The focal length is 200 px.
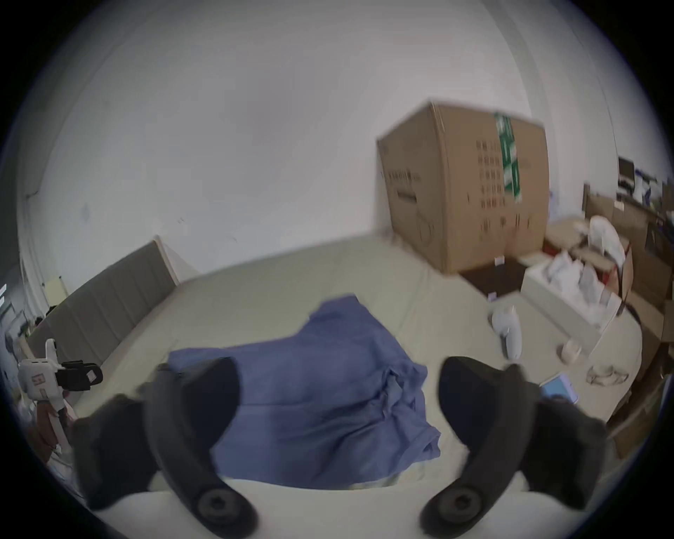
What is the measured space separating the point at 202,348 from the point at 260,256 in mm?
757

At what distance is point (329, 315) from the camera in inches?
19.17

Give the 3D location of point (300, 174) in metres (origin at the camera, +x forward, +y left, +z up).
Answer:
(0.971, 0.192, 0.506)

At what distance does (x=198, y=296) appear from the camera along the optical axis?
2.805ft

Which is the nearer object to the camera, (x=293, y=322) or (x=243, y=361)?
(x=243, y=361)

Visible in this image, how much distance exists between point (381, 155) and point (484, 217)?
0.664 m

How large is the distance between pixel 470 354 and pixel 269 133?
121.3cm

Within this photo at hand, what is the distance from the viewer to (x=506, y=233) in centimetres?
49.6

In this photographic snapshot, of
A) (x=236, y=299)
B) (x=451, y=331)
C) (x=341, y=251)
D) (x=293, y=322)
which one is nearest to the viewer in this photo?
(x=451, y=331)

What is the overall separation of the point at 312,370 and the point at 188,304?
0.819 metres

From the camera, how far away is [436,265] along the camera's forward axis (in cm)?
62.9

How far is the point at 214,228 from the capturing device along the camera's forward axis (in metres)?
1.060

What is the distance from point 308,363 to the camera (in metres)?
0.369

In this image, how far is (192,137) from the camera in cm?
80.1

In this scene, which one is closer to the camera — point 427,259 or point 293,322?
point 293,322

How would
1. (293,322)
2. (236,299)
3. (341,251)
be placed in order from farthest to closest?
(341,251), (236,299), (293,322)

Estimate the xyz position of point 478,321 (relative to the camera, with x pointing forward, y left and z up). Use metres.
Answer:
(0.373, -0.324, -0.118)

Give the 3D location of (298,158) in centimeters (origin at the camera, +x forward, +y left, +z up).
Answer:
(93.2, 20.1, 58.4)

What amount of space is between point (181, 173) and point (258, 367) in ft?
4.053

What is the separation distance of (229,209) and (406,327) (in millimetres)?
1100

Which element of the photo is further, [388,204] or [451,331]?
[388,204]

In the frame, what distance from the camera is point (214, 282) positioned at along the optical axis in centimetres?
98.2

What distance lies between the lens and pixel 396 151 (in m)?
0.731
